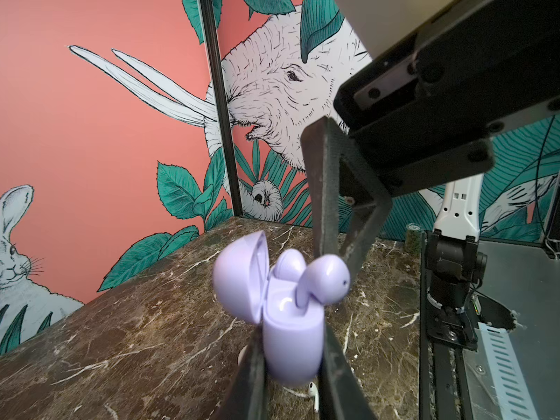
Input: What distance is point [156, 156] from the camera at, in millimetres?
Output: Around 774 millimetres
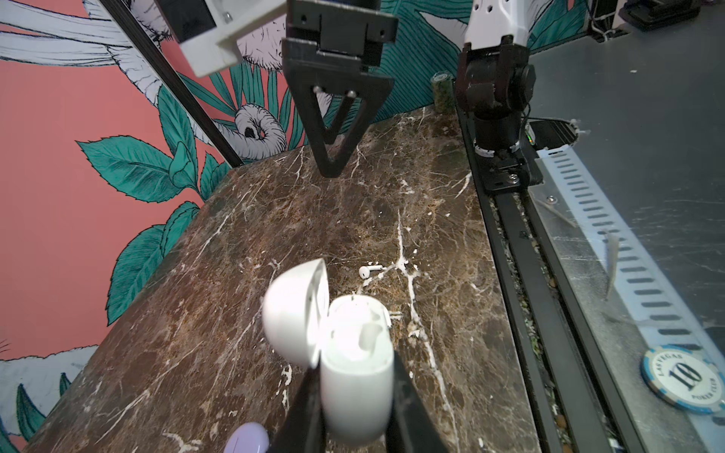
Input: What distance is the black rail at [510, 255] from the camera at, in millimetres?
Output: Around 304 millimetres
